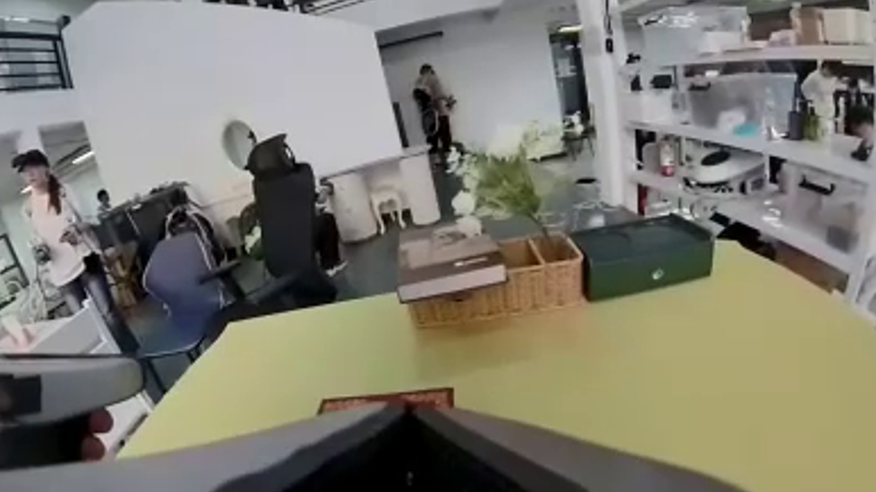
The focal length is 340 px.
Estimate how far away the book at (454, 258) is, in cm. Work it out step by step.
Actual size ≈ 15.3 cm
Edges: (400, 267), (499, 251)
Apparent size = √((499 - 400)² + (267 - 251)²) = 100 px
Distance = focal length · actual size / apparent size = 340 · 15.3 / 100 = 52.0 cm
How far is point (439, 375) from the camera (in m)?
0.48
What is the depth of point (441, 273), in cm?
48.7
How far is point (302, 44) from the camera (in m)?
3.15
